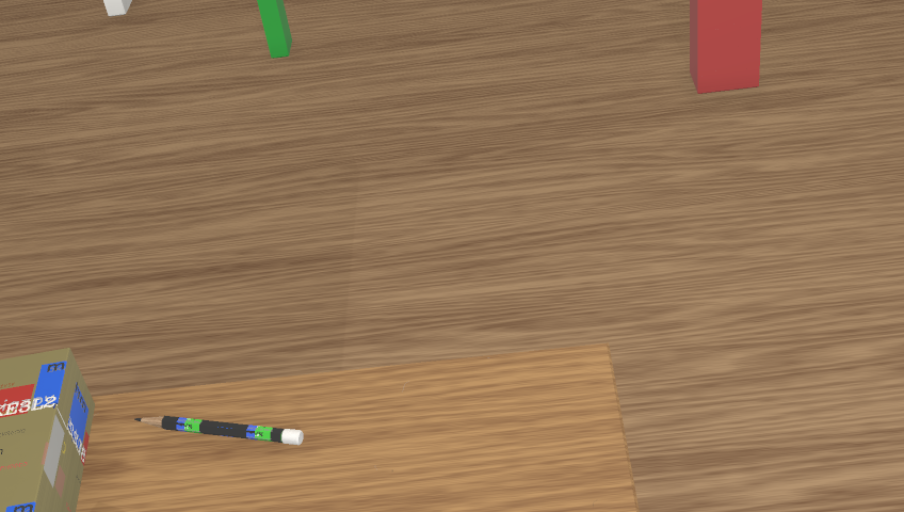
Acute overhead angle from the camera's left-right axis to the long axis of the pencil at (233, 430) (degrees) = 15°
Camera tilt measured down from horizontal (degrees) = 37°
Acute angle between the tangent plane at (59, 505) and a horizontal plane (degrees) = 90°
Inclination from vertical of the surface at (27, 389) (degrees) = 90°
